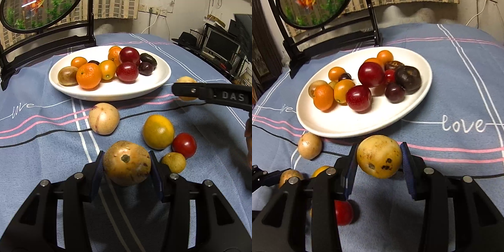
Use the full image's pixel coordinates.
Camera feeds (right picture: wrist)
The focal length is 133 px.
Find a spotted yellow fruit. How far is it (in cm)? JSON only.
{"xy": [379, 156], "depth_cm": 9.6}
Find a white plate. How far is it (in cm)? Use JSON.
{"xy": [339, 126], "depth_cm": 19.7}
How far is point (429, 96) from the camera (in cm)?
19.9
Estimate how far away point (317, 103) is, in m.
0.206
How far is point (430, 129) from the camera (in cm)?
16.4
